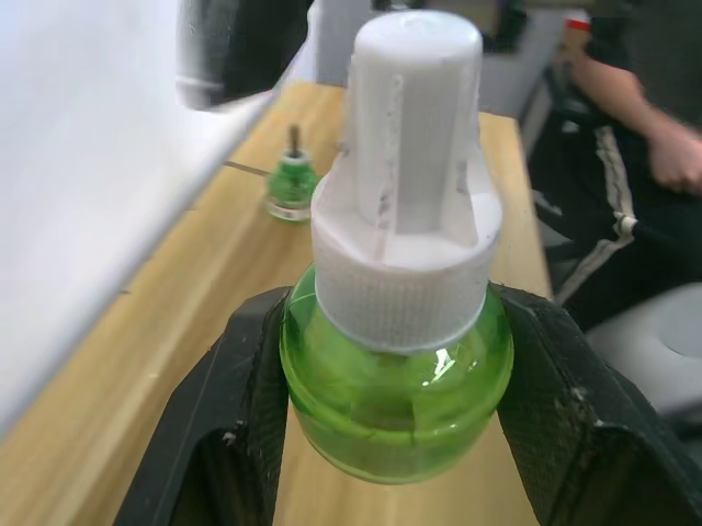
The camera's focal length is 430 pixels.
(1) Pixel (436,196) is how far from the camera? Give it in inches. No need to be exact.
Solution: about 2 in
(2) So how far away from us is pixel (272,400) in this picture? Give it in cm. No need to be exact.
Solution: about 7 cm
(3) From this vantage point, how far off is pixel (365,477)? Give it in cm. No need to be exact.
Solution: about 8 cm
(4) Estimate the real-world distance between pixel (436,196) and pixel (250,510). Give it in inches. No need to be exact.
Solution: about 2 in
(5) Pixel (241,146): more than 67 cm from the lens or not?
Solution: no
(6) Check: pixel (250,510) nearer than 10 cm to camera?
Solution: yes
